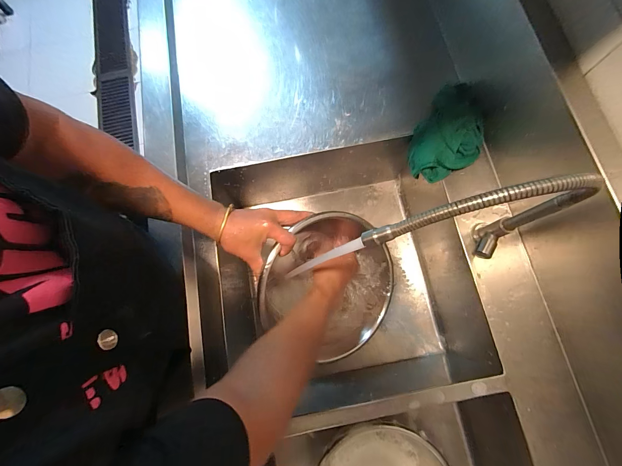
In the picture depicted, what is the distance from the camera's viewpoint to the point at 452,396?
1.446ft

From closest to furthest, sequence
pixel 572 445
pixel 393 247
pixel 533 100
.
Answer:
pixel 572 445 < pixel 533 100 < pixel 393 247

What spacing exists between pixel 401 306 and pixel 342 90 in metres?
0.510

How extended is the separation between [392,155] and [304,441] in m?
0.703

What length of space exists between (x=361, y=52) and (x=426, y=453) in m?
0.857

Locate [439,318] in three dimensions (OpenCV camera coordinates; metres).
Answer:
(0.303, 0.201, 0.662)

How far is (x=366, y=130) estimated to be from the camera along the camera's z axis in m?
0.560

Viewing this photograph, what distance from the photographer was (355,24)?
61.5 cm

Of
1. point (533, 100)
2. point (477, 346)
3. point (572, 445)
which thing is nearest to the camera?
point (572, 445)

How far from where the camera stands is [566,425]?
0.430 meters

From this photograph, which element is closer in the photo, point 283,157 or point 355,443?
point 283,157

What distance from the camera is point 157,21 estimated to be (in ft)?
4.955

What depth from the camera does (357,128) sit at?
22.09 inches

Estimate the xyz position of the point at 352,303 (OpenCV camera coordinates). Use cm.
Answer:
(8.8, 15.1, 60.2)

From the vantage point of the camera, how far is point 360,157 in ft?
1.954

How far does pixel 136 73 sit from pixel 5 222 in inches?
71.79

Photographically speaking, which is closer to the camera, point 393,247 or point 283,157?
point 283,157

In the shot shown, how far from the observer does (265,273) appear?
17.37 inches

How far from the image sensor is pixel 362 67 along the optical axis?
1.915ft

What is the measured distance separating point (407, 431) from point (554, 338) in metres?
0.301

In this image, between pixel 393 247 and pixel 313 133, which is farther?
pixel 393 247

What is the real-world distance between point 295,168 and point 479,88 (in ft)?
1.286

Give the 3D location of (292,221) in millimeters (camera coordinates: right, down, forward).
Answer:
(-31, -19, 459)
